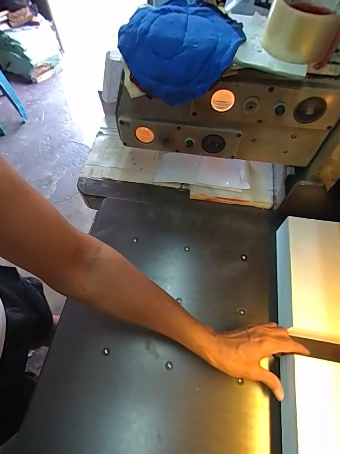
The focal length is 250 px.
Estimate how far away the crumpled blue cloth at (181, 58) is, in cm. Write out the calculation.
Opposite edges: (211, 4), (139, 89)
Physical size ~ 16.6 cm
Size in the image = sqrt((211 - 139)**2 + (89 - 4)**2) = 111 px
Distance = focal length * physical size / size in the image = 250 * 16.6 / 111 = 37.4 cm
